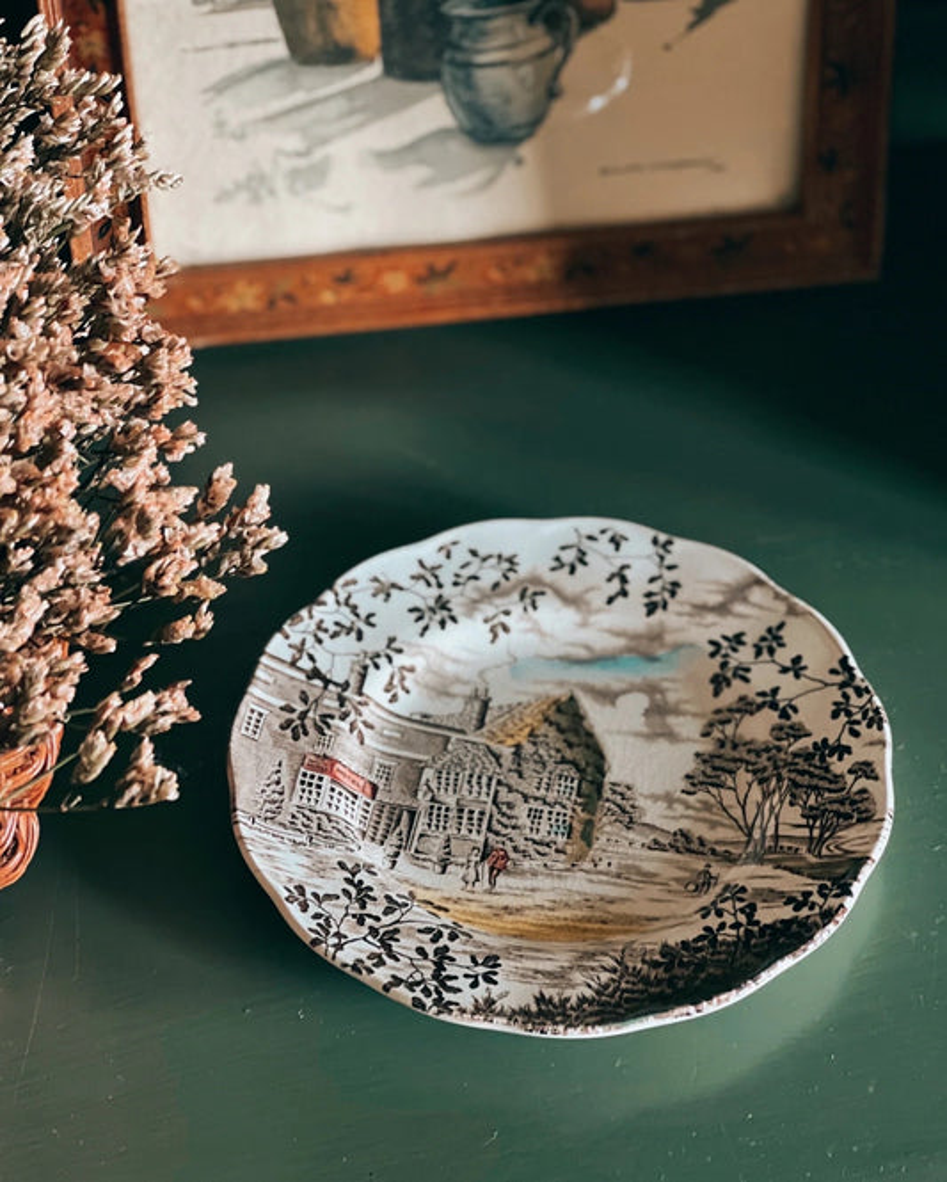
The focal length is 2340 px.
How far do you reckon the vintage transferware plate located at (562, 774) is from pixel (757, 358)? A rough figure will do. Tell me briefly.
Around 0.27 m.
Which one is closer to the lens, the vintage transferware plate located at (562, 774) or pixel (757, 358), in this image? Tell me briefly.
The vintage transferware plate located at (562, 774) is nearer the lens.
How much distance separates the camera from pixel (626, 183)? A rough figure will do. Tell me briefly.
It's about 0.92 m away.
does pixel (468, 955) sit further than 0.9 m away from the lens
No
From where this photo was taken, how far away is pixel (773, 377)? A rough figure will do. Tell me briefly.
0.91 m.
